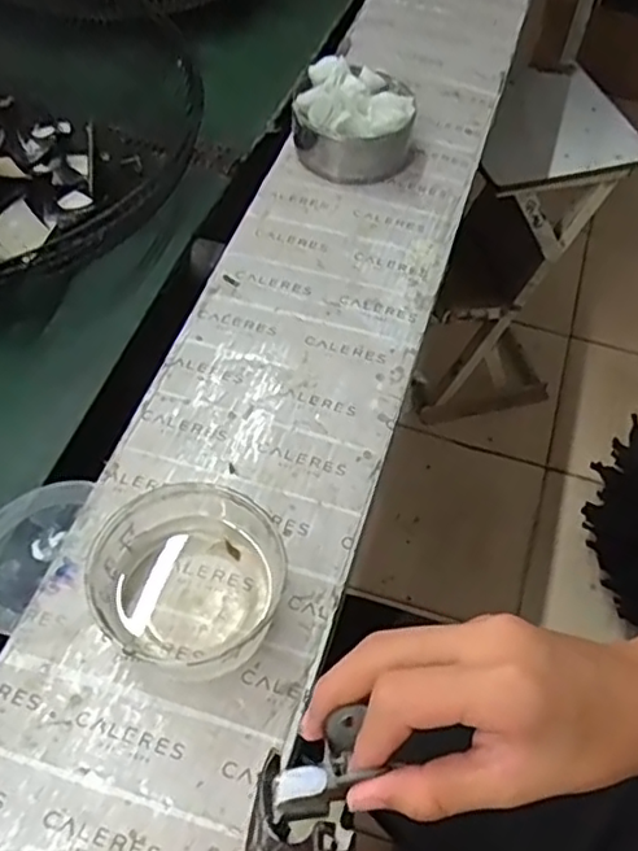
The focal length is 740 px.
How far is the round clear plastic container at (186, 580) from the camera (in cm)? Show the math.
Edge pixels: (84, 580), (285, 580)
True size ~ 12.9 cm
Size in pixels = 285 - 84 = 201 px
Distance = focal length * true size / size in pixels = 740 * 12.9 / 201 = 47.5 cm
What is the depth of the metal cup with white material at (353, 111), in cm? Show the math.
Edge pixels: (341, 55), (341, 183)
True size ~ 12.7 cm
Size in pixels = 183 - 55 = 128 px
Distance = focal length * true size / size in pixels = 740 * 12.7 / 128 = 73.4 cm
